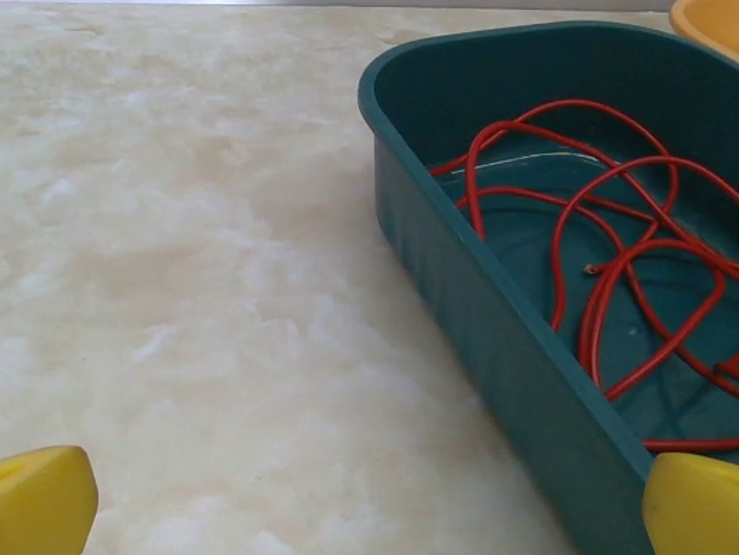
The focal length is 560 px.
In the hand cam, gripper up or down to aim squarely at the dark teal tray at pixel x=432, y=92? up
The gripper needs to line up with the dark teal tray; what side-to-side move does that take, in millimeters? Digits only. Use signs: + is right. 26
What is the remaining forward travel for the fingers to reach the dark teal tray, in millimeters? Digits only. 173
